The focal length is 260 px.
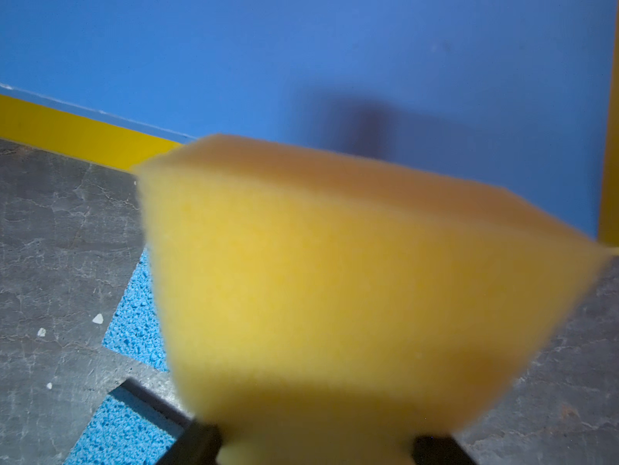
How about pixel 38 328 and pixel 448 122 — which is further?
pixel 38 328

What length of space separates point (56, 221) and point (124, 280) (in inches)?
3.30

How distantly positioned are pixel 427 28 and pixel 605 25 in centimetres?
9.6

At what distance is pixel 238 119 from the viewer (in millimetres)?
117

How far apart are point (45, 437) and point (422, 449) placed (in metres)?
0.324

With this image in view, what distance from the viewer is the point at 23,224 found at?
0.243 meters

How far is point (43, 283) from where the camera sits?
239 millimetres

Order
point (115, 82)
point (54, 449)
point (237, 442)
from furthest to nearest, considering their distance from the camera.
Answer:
1. point (54, 449)
2. point (115, 82)
3. point (237, 442)

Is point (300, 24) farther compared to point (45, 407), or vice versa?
point (45, 407)

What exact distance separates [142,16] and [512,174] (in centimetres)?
18.6

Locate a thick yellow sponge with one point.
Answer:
[345,282]

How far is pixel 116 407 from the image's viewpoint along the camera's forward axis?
219 millimetres

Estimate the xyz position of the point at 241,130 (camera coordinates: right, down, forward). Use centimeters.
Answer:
(-3.1, -4.3, 11.7)

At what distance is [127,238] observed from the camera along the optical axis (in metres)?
0.248

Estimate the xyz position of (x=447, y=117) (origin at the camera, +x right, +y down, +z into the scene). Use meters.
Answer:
(0.066, -0.052, 0.124)

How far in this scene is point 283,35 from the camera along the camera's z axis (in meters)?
0.122

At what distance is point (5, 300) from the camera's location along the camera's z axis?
0.774 ft

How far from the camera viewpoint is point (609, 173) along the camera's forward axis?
12.3 cm
